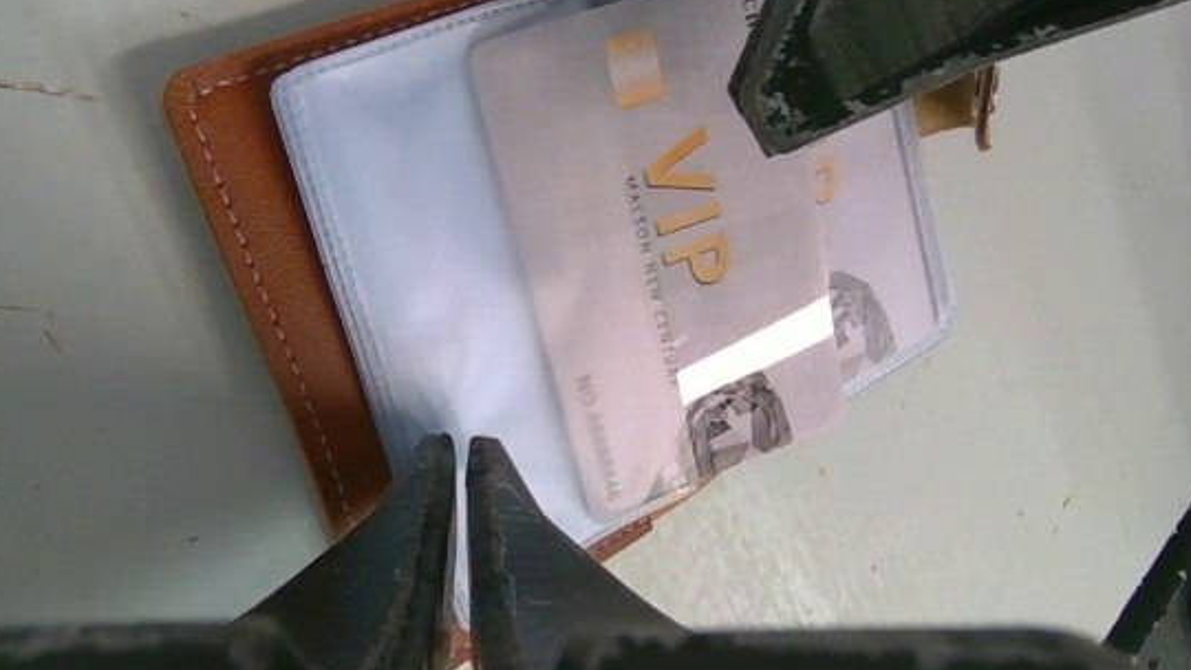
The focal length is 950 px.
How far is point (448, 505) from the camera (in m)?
0.120
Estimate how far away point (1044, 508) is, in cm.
26.9
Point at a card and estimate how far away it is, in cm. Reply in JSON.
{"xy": [660, 219], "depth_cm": 16.2}
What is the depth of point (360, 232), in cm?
13.6
